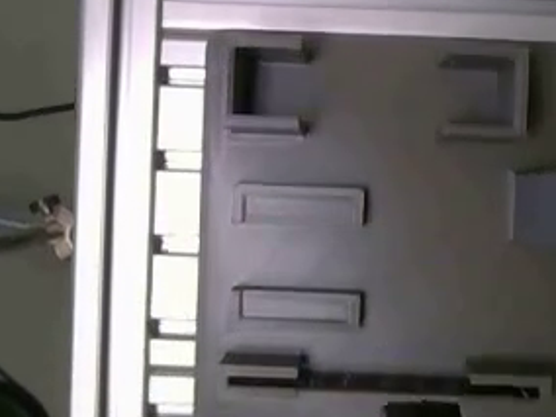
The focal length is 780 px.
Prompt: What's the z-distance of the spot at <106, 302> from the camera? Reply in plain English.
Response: The camera is separated from the spot at <106, 302> by 37.7 cm.

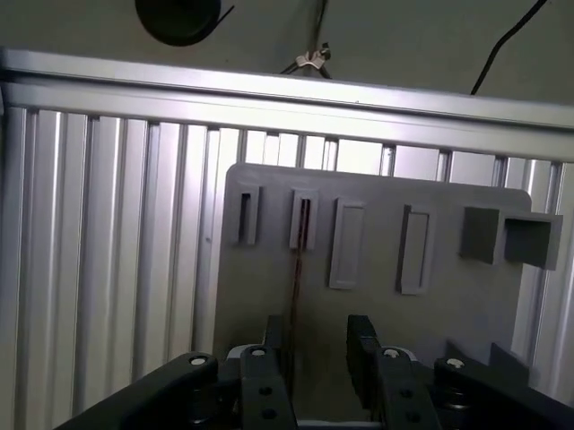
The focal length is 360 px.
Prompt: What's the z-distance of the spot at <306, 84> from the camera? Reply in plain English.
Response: The camera is separated from the spot at <306, 84> by 23.5 cm.

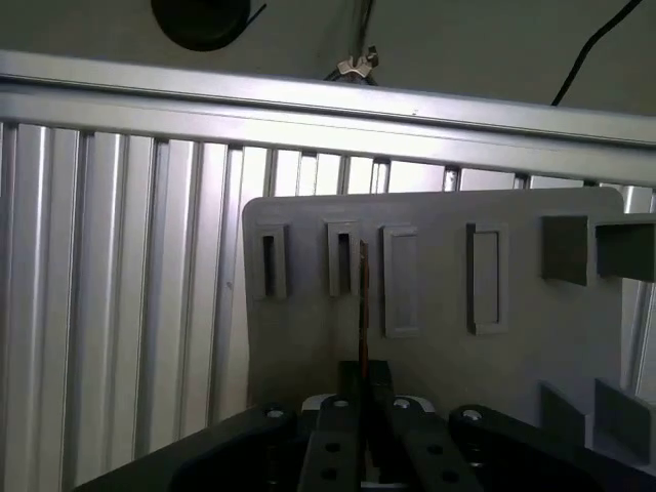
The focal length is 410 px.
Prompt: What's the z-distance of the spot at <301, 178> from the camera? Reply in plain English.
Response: The camera is separated from the spot at <301, 178> by 22.1 cm.

